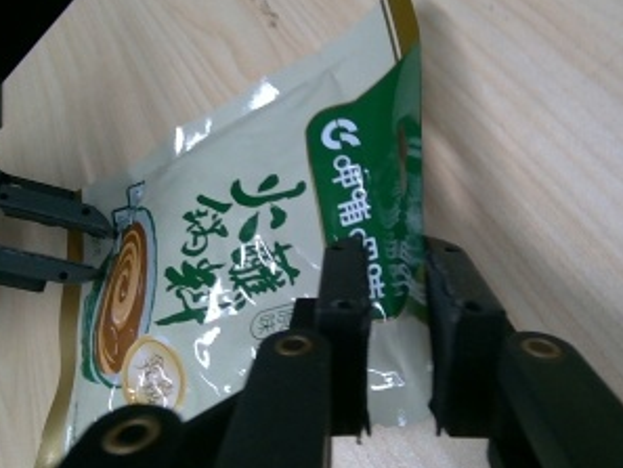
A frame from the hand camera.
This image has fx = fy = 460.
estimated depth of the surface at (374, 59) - 5.8 inches.
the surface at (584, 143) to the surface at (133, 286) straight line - 6.1 inches.
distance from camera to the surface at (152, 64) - 9.2 inches.
